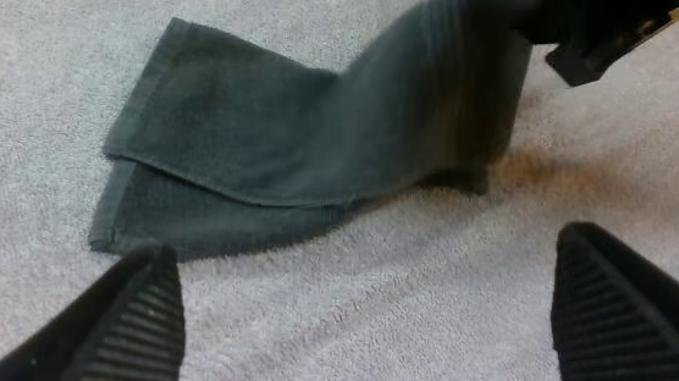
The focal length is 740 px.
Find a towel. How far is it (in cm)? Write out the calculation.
Location: (297, 126)
Edge pixels: (103, 152), (523, 84)
Size in pixels = sqrt((523 - 103)^2 + (152 - 84)^2) = 425 px
Physical size: about 25.7 cm
Distance = focal length * physical size / size in pixels = 740 * 25.7 / 425 = 44.7 cm
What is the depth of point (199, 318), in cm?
38.7
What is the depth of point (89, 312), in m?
0.083
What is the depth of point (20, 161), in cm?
42.3
